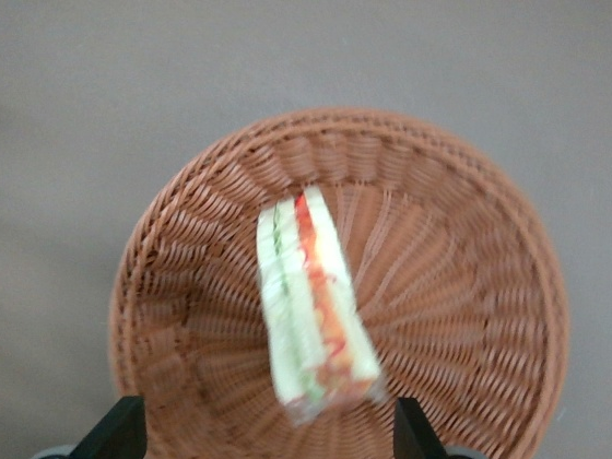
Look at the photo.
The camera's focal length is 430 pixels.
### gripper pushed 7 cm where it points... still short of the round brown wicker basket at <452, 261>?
Yep.

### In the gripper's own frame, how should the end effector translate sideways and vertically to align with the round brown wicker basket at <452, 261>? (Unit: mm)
Right 121 mm, up 32 mm.

